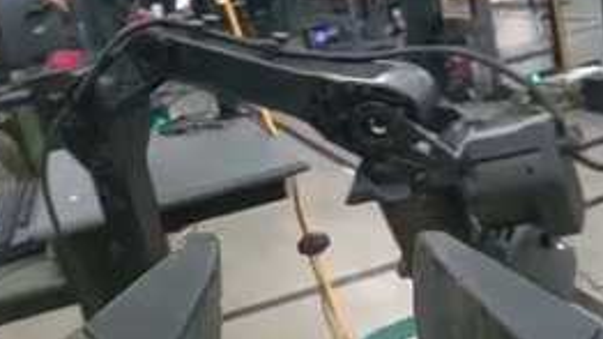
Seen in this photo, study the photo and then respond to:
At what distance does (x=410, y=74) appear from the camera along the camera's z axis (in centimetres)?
53.4

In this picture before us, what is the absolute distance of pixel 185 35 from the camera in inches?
22.74

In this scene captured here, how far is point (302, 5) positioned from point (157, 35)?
17.849 feet

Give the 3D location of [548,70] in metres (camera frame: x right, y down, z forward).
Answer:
(1.679, -0.682, 5.167)

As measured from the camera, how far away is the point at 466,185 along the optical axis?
51.3 centimetres

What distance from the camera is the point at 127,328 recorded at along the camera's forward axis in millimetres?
74

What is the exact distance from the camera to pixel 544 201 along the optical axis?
1.636ft

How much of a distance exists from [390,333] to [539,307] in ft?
2.207

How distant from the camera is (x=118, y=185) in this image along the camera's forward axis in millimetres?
634

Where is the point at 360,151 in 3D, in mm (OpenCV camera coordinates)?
(40, -14, 528)

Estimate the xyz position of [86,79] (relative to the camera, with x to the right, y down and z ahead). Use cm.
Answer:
(-17.5, -7.3, 59.1)

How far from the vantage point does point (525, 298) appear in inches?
3.30

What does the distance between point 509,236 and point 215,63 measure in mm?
252

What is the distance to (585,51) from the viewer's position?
5305mm

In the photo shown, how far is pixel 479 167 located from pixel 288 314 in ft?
8.047

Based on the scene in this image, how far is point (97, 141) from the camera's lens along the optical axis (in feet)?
2.021
